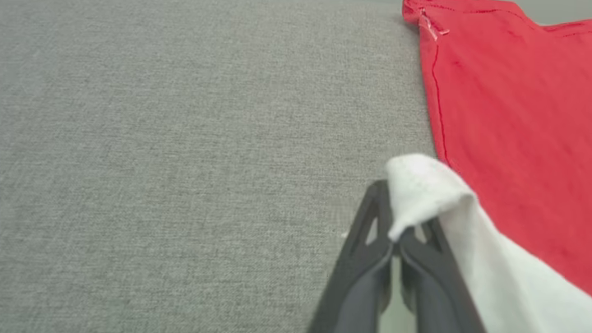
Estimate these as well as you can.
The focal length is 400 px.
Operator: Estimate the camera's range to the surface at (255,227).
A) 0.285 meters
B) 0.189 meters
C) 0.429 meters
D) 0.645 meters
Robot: B)
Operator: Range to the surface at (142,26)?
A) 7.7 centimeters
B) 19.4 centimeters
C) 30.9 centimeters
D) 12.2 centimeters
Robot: C)
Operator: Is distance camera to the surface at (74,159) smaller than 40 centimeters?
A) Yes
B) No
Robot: A)
